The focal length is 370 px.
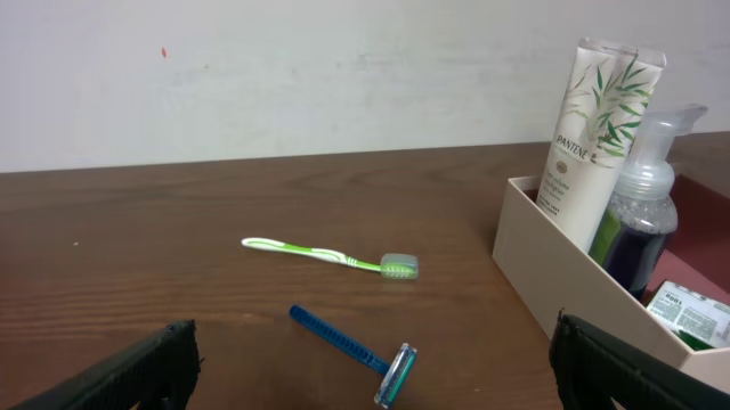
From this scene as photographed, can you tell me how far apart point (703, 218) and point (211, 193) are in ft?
1.807

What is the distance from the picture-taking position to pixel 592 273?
237mm

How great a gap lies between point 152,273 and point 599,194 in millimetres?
400

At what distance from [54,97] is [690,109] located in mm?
724

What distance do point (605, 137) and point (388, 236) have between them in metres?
0.234

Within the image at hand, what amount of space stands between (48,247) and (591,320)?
0.523 metres

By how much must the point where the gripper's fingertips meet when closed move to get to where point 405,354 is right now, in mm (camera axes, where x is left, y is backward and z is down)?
(-28, -171, 74)

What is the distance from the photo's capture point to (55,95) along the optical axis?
516 mm

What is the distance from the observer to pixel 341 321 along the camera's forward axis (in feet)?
1.030

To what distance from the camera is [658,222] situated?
0.264 meters

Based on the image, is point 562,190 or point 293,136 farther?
point 293,136

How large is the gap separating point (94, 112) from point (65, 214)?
0.547 ft

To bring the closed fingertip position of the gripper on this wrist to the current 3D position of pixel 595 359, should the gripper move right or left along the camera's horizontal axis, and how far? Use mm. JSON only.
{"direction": "right", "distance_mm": 49}

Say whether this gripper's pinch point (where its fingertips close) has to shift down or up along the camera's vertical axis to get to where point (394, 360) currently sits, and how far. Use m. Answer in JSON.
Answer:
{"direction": "down", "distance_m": 0.077}

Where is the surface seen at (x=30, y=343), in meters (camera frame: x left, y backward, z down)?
(0.271, -0.295, 0.111)

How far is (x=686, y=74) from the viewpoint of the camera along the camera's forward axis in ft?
2.049

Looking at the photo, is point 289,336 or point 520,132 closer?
point 289,336

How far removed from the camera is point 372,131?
605 mm

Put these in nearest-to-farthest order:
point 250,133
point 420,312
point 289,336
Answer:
1. point 289,336
2. point 420,312
3. point 250,133

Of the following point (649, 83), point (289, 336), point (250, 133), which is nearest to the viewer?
point (649, 83)

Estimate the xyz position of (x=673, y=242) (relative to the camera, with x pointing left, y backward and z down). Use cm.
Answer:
(-31.0, -37.1, 3.7)

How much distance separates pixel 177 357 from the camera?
0.280 ft

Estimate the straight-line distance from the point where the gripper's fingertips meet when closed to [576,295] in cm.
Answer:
21.8

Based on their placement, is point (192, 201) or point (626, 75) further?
point (192, 201)

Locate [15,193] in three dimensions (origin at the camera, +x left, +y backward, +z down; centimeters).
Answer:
(48.7, -50.7, -1.8)

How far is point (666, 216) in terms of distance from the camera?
10.42 inches

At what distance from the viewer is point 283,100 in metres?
0.562
